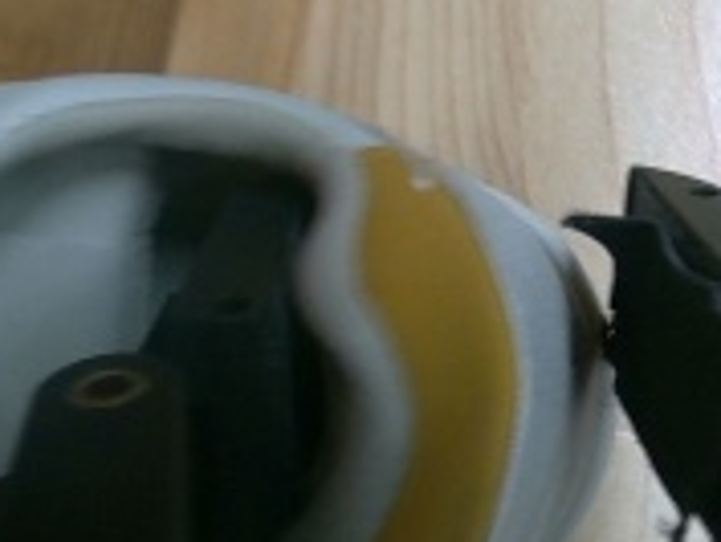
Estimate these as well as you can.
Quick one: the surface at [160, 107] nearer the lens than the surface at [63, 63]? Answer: Yes
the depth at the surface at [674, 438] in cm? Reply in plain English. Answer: The surface at [674, 438] has a depth from the camera of 8.8 cm.
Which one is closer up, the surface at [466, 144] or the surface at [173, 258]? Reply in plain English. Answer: Of the surface at [466, 144] and the surface at [173, 258], the one in front from the camera's view is the surface at [173, 258].
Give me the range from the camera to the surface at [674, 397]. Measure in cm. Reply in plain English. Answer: The distance between the lens and the surface at [674, 397] is 8.9 cm.
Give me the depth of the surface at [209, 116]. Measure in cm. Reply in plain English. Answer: The camera sees the surface at [209, 116] at a depth of 10.5 cm.
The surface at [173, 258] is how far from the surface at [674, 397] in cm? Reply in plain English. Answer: A straight line from the surface at [674, 397] to the surface at [173, 258] would be 5.8 cm long.
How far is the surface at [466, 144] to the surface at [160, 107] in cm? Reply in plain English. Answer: The straight-line distance between the surface at [466, 144] and the surface at [160, 107] is 6.5 cm.
